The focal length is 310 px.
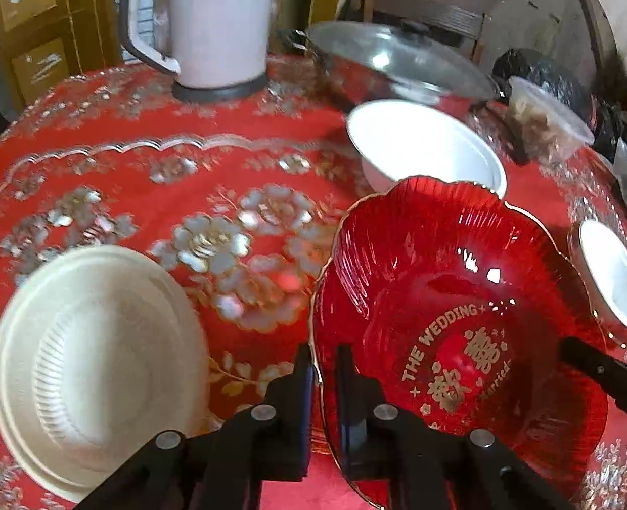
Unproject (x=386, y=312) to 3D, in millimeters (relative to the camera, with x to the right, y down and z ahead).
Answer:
(39, 31, 163)

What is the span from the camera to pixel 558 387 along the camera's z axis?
12.1cm

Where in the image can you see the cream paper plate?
[86,365]

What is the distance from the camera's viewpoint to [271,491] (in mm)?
130

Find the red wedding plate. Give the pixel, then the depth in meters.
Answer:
(460, 324), 0.165 meters

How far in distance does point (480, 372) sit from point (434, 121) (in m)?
0.240

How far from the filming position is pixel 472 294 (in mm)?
171

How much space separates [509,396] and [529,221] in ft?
0.339

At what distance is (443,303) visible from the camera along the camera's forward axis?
0.169 meters

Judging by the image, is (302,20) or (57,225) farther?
(302,20)

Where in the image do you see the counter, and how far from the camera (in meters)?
(147, 178), 0.250 meters

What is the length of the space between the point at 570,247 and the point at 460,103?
0.617ft

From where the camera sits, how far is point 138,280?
0.496 feet

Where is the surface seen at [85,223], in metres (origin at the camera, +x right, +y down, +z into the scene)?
(-0.196, -0.029, 0.215)

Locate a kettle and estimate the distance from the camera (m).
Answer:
(218, 15), 0.254 m

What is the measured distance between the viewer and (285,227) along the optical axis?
9.13 inches

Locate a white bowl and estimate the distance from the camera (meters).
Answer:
(425, 153), 0.286 meters

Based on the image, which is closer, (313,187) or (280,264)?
(280,264)

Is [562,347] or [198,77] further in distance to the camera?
[198,77]

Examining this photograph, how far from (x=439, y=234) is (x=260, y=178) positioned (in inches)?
6.24

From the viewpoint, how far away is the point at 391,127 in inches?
10.85

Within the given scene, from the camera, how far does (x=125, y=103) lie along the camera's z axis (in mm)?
335
